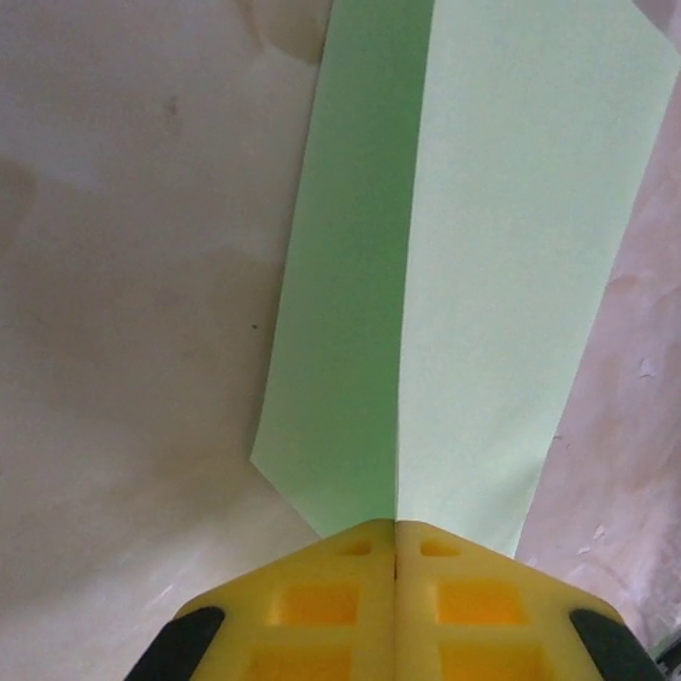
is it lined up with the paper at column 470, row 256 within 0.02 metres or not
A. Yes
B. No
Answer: B
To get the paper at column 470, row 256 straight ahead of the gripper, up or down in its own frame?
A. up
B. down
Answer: A
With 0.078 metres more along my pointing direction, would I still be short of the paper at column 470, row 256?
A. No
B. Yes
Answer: A
